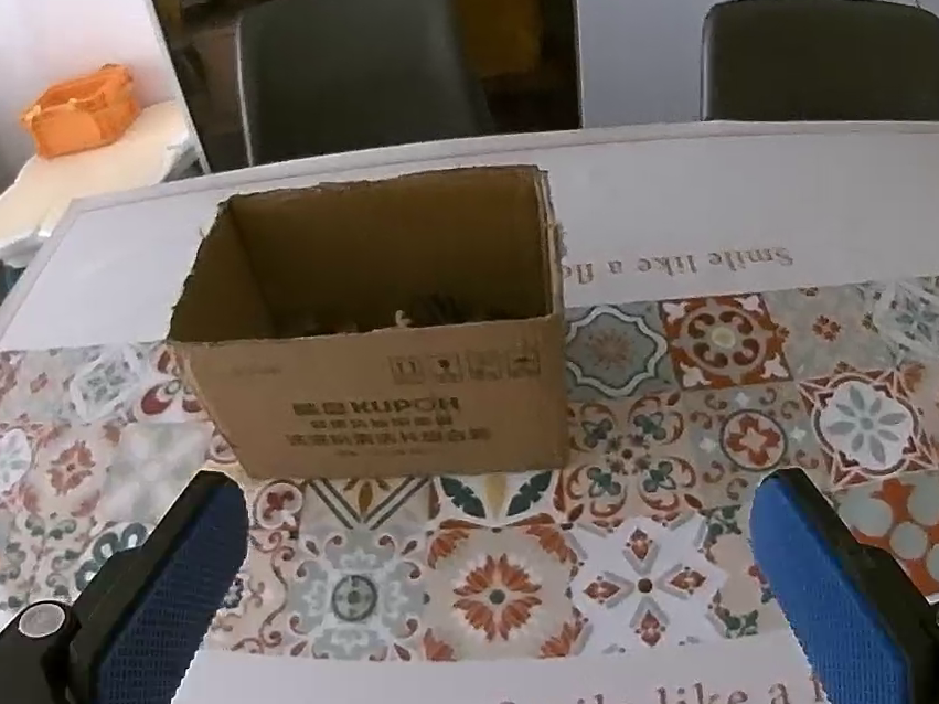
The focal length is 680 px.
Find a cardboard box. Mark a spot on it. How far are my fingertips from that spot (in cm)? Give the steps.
Where the fingertips would meet: pixel (505, 480), depth ≈ 12.9 cm
Cardboard box: pixel (301, 362), depth ≈ 37.3 cm
Ahead = object depth − fingertip depth = 37.3 − 12.9 = 24.4 cm
Right of the fingertips ≈ -11.3 cm
Down from the fingertips ≈ 0.3 cm
Straight-line distance = √(ahead² + right² + down²) = √(24.4² + (-11.3)² + 0.3²) = 26.9 cm
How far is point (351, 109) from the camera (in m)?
1.061
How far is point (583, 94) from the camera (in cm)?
123.7
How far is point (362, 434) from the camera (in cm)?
42.4
